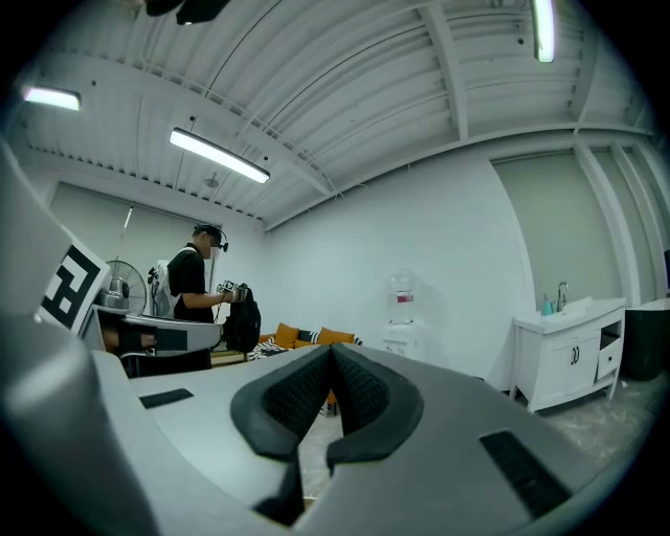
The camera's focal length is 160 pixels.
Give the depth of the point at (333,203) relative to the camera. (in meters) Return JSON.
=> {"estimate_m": 2.48}
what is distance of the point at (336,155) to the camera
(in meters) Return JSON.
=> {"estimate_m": 1.85}
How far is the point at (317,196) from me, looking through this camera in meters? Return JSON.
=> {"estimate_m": 2.51}
